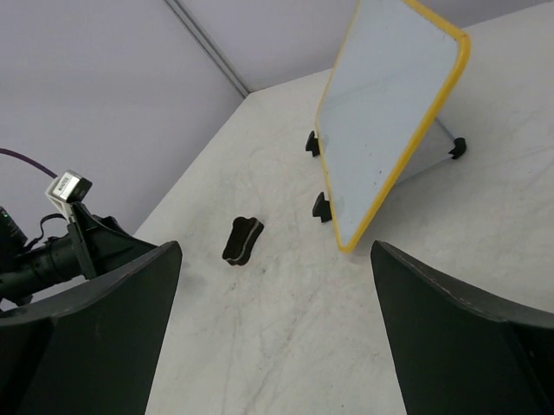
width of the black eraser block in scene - 4 centimetres
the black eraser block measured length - 7 centimetres
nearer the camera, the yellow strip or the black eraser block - the yellow strip
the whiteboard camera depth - 29 centimetres
